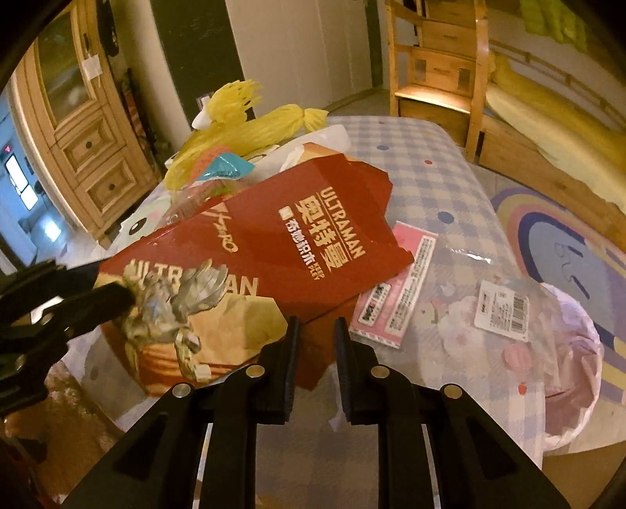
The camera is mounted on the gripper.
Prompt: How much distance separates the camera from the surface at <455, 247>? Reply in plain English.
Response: Judging by eye, the surface at <455, 247> is 156 mm from the camera.

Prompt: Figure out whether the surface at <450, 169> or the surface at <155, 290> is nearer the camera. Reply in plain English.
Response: In this photo, of the surface at <155, 290> and the surface at <450, 169>, the one closer to the camera is the surface at <155, 290>.

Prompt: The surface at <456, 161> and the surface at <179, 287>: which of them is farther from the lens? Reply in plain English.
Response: Between the surface at <179, 287> and the surface at <456, 161>, the one that lies farther from the camera is the surface at <456, 161>.

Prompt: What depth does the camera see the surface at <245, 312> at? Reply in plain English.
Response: The estimated depth of the surface at <245, 312> from the camera is 118 mm.

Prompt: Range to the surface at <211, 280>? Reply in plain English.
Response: The surface at <211, 280> appears at a camera distance of 114 mm.

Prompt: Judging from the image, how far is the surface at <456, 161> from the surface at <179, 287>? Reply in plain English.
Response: The distance of the surface at <456, 161> from the surface at <179, 287> is about 304 mm.

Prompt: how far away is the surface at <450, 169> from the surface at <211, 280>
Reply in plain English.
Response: As the crow flies, the surface at <211, 280> to the surface at <450, 169> is 256 mm.

